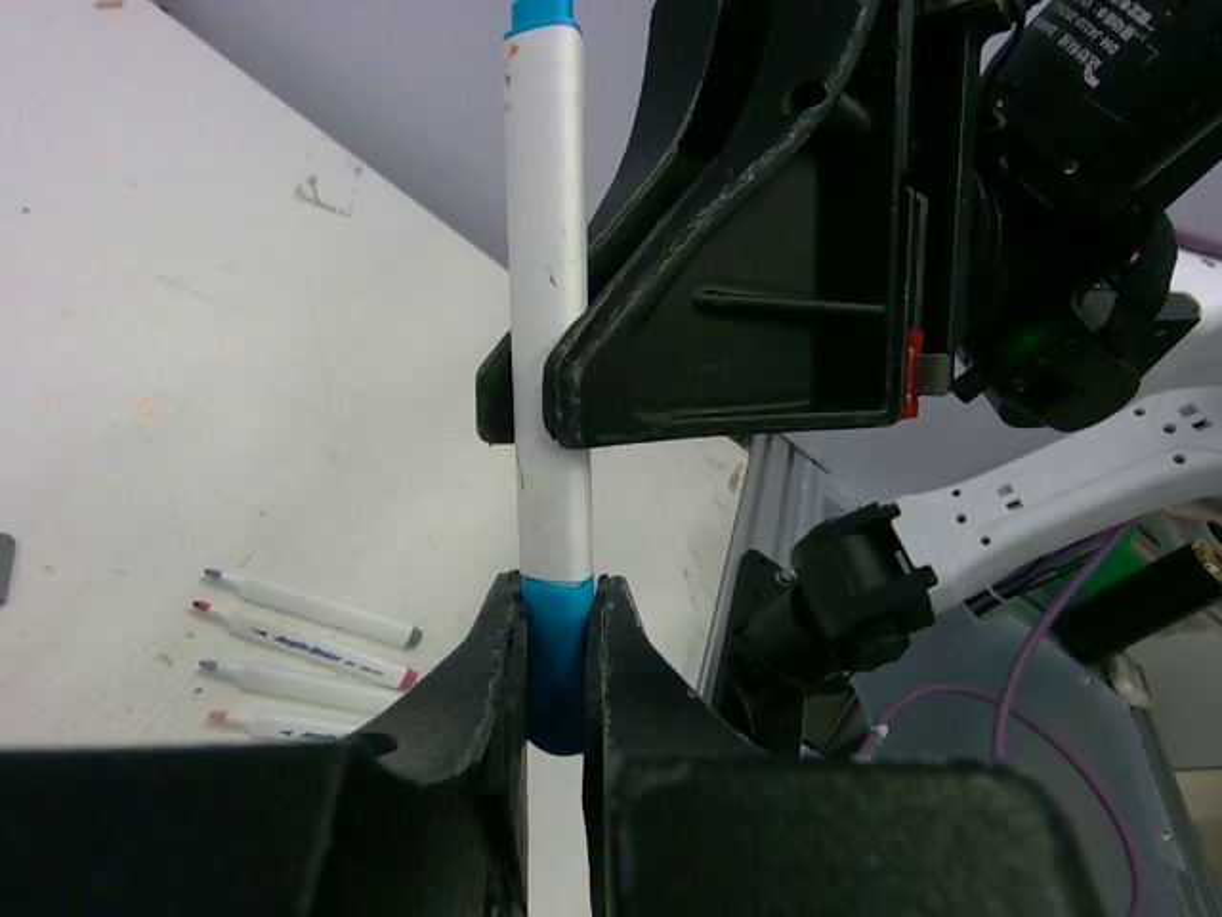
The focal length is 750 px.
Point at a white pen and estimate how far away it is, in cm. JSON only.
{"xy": [392, 631], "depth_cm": 40.3}
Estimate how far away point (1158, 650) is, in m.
1.135
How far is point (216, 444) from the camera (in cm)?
41.5
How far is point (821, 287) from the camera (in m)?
0.154
